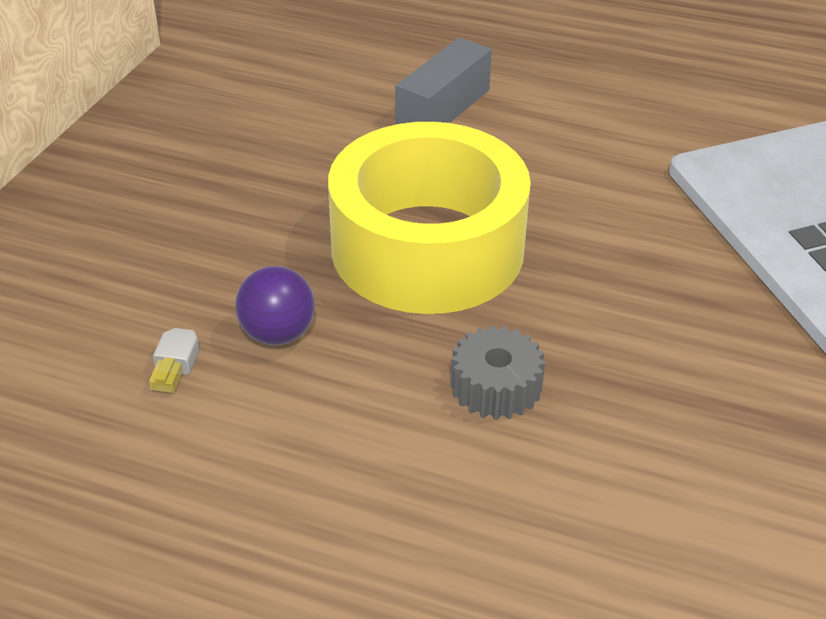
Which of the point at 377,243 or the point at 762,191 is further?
the point at 762,191

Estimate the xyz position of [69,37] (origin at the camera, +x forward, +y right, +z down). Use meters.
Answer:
(0.738, -0.207, -0.164)

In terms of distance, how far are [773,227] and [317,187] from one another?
0.855ft

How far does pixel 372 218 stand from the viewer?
0.622m

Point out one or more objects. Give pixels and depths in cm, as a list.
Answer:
- block (444, 84): 74.4 cm
- ball (274, 305): 59.5 cm

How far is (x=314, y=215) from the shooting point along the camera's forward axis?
70.0 cm

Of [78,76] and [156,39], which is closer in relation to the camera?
[78,76]

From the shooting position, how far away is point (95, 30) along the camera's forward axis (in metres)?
0.761

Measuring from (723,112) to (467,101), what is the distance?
16.4 centimetres

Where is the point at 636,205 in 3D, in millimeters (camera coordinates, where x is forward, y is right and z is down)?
(709, 130, -60)

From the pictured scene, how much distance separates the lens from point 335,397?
595 millimetres

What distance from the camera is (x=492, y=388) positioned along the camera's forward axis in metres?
0.575

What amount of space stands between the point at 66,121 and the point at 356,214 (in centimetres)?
24.0

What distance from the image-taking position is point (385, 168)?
0.679 meters

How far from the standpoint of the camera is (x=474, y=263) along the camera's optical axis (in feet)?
2.045

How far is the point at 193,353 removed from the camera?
1.989 feet

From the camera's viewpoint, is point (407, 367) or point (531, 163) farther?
point (531, 163)

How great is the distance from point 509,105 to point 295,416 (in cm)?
29.4
